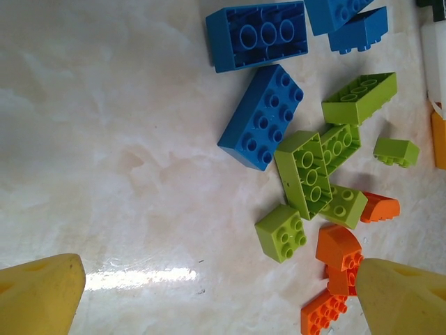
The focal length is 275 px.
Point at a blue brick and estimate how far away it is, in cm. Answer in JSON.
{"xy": [263, 115], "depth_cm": 17.0}
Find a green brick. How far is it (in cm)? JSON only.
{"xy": [281, 233], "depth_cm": 20.3}
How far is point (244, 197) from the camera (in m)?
0.205
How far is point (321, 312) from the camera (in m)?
0.281
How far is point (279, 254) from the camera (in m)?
0.210
